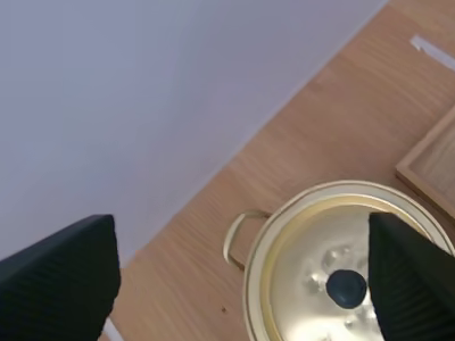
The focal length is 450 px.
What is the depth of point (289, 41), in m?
0.436
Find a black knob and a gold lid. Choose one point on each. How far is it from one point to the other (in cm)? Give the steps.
Black knob: at (345, 284), depth ≈ 28.1 cm
Gold lid: at (309, 313), depth ≈ 28.3 cm
Offset in the image plane ≈ 2.9 cm
Depth offset = 28.3 - 28.1 = 0.2 cm
Straight-line distance = sqrt(offset in the image plane^2 + depth offset^2) = sqrt(2.9^2 + 0.2^2) = 2.9 cm
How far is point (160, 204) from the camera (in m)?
0.406
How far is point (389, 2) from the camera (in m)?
0.421
